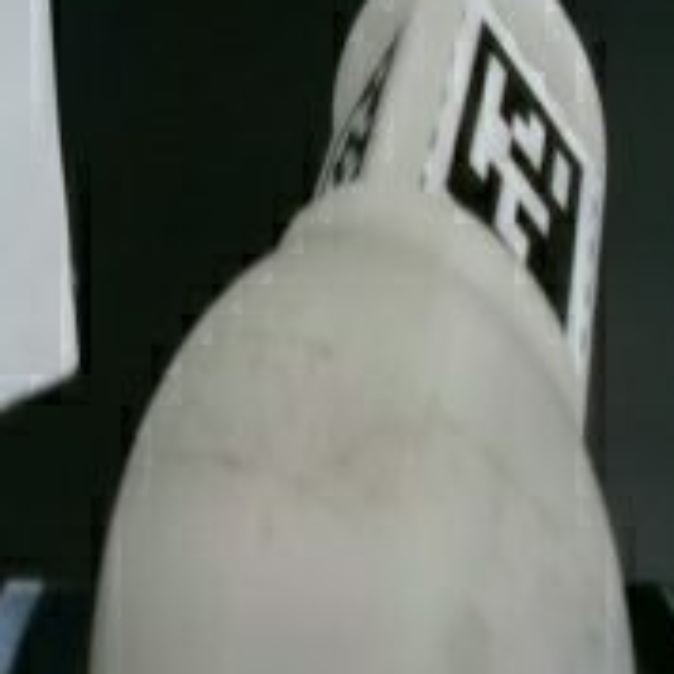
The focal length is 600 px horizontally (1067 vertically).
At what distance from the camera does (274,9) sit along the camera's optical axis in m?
0.175

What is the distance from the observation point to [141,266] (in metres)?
0.151

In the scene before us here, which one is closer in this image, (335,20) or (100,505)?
(100,505)

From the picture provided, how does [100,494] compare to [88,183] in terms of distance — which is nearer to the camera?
[100,494]

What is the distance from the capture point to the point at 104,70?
169mm

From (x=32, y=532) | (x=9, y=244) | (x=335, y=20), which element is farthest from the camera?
(x=335, y=20)

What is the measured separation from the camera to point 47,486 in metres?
0.135

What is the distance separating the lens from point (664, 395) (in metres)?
0.142

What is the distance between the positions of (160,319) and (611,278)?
4.39 inches

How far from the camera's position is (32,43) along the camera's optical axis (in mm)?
172

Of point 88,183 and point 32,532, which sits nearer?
point 32,532

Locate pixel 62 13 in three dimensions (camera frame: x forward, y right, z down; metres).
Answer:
(0.175, -0.082, -0.055)

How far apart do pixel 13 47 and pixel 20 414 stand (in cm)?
6.9

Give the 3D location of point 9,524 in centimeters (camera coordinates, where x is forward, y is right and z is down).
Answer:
(13.3, -7.4, 2.4)

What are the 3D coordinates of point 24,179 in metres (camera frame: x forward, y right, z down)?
(0.158, -0.085, -0.024)

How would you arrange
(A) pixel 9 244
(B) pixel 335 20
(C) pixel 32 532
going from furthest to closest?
(B) pixel 335 20 > (A) pixel 9 244 > (C) pixel 32 532

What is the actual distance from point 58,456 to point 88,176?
0.046 metres

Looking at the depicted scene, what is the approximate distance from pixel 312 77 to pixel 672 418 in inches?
3.99

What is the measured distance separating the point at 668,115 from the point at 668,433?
0.053m

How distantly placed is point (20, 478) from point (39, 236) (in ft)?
0.125

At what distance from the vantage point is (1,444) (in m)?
0.138

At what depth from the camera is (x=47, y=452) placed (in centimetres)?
13.8

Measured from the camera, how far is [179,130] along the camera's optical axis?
0.536 feet
